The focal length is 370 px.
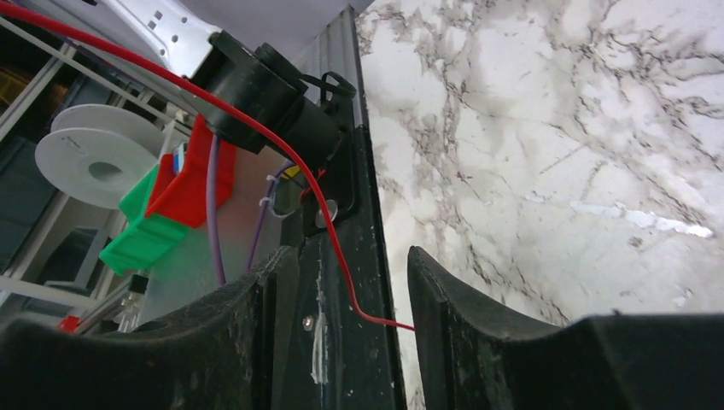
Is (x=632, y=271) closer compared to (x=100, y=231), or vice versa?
(x=632, y=271)

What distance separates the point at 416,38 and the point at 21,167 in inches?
78.96

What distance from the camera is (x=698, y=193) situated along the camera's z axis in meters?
0.167

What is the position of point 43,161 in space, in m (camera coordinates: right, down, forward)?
(-0.528, -0.075, 0.603)

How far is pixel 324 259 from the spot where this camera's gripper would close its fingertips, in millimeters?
185

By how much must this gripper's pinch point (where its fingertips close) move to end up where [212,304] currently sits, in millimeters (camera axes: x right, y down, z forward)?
(-31, 4, -62)

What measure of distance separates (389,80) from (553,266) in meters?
0.268

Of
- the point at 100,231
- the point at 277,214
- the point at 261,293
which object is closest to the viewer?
the point at 261,293

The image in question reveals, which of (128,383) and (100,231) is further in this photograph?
(100,231)

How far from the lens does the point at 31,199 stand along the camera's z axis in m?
1.597

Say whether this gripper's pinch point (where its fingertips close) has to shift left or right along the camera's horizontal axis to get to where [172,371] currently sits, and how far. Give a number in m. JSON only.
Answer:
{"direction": "left", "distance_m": 0.023}

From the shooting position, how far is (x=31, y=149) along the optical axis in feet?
5.549

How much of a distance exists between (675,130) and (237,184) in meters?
0.504

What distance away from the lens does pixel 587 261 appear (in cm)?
18.7

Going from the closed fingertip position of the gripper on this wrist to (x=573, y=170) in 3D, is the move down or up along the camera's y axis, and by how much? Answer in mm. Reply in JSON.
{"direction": "up", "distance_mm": 40}

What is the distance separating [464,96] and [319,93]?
0.719 feet

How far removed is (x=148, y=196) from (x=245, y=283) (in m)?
0.648

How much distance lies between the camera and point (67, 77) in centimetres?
203.5

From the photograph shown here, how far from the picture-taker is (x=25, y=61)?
196.3 cm

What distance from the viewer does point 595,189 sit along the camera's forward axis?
0.653ft

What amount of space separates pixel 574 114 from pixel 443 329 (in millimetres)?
204

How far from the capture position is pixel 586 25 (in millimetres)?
249

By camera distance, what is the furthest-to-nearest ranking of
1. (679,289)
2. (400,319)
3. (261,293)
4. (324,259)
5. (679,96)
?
(324,259)
(400,319)
(679,96)
(679,289)
(261,293)

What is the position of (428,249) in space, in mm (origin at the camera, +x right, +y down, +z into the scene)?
(45, 30, 260)

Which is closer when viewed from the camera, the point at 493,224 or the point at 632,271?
the point at 632,271

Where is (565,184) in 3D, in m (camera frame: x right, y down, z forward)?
(0.116, -0.013, 0.212)

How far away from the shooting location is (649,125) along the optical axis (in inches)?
7.64
